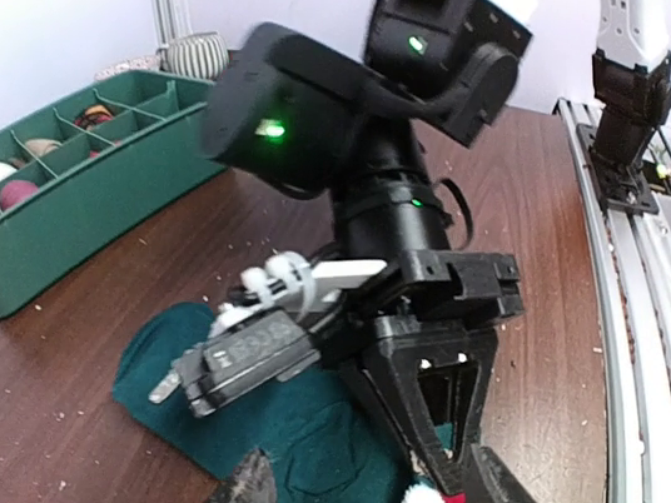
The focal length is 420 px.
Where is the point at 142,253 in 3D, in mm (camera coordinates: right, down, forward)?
(-163, 2, 330)

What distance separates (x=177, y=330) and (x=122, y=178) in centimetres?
14.5

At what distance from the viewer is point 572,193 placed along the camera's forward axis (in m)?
0.373

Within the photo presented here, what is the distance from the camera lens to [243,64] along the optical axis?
173 mm

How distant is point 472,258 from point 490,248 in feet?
0.545

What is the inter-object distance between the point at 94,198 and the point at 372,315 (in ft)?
0.837

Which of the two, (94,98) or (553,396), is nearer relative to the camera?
(553,396)

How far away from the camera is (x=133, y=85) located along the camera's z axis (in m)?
0.486

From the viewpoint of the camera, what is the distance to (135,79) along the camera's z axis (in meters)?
0.483

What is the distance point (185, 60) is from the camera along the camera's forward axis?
59.7 cm

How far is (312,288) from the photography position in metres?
0.164

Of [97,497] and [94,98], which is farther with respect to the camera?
[94,98]

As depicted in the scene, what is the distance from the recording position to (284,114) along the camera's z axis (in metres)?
0.168

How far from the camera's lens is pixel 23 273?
0.270 metres

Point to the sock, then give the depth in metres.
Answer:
(266, 427), 0.208 metres

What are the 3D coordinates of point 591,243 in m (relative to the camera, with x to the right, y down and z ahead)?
(0.224, -0.007, 0.322)

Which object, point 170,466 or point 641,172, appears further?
point 641,172

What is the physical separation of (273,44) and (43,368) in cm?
25.9
